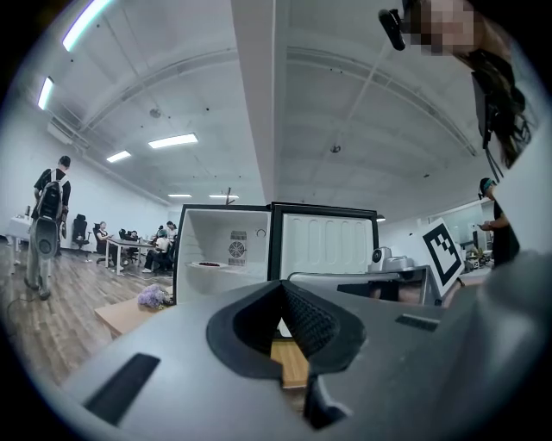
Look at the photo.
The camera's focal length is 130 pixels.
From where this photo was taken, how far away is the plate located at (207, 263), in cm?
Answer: I'd estimate 48.2 cm.
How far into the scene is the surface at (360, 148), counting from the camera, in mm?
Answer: Looks like 2775 mm.
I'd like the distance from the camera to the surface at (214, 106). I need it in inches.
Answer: I'd say 78.2 in.
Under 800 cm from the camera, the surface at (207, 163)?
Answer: Yes.
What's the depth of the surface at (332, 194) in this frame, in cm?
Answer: Estimated at 474.0 cm.
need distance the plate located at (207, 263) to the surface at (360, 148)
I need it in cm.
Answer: roughly 388.9 cm
